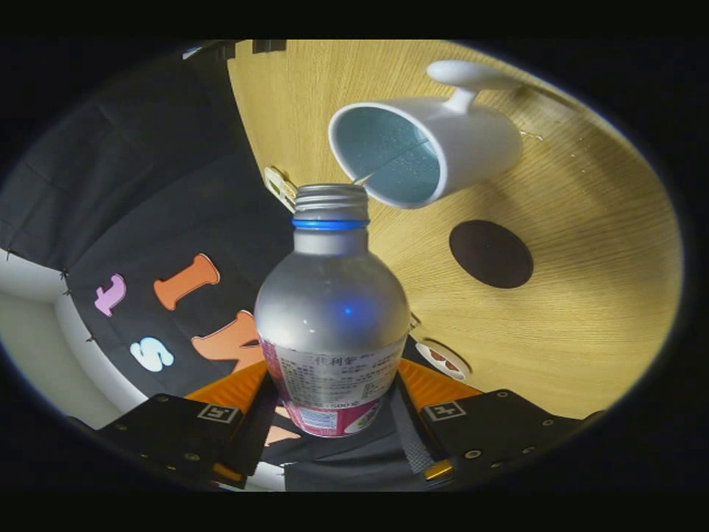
* **the bottle at (331, 310) depth (from camera) (cm):** 8
* **depth to point (245, 258) (cm):** 62
* **camera depth of point (464, 215) (cm):** 16
